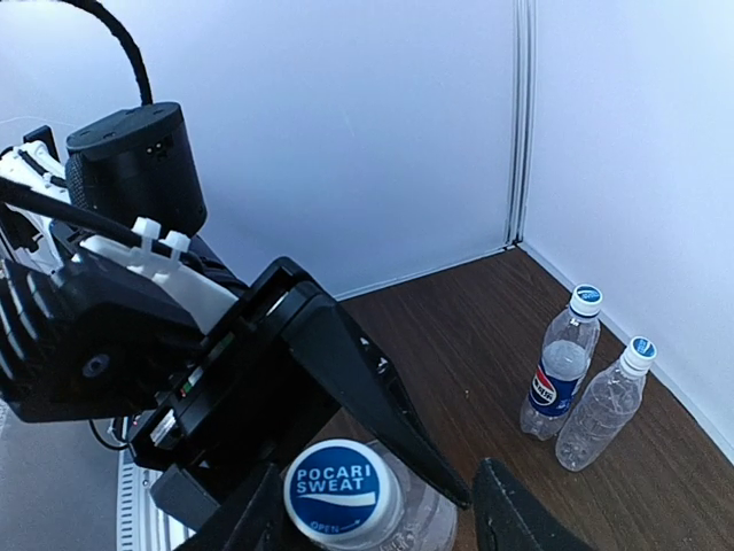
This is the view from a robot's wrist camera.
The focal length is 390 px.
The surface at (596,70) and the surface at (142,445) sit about 691 millimetres from each other.
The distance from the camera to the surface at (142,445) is 118 millimetres.
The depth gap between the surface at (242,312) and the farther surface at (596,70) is 356 millimetres.
